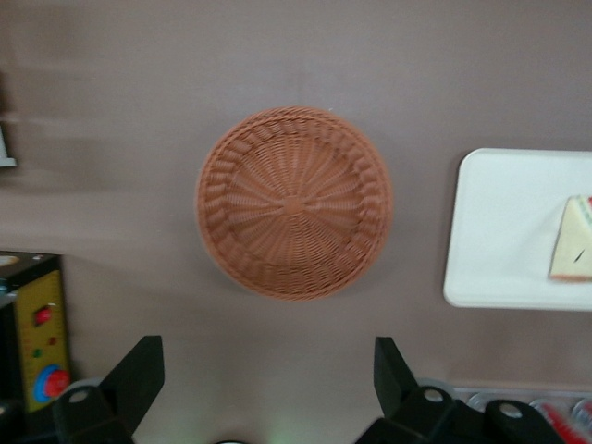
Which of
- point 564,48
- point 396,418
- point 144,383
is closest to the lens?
point 396,418

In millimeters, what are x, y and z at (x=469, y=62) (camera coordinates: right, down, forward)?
(259, -249, 539)

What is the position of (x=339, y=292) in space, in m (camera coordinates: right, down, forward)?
(0.072, 0.114, 0.624)

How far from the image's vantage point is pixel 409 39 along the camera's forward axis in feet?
1.749

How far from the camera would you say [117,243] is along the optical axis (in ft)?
1.994

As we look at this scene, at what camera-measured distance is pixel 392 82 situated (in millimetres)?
547

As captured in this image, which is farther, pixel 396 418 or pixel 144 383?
pixel 144 383

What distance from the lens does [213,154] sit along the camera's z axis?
0.516 metres

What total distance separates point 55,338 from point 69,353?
0.063 meters

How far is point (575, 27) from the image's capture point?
0.527 meters

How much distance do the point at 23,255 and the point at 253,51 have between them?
50.0cm

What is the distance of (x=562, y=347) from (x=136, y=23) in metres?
0.893

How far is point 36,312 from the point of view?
555 millimetres

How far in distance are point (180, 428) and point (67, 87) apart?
0.634 meters

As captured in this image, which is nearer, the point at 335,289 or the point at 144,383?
the point at 144,383

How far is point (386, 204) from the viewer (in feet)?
1.744

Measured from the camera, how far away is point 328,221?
1.916 ft

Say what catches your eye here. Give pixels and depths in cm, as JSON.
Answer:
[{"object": "tray", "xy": [509, 232], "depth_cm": 59.3}]
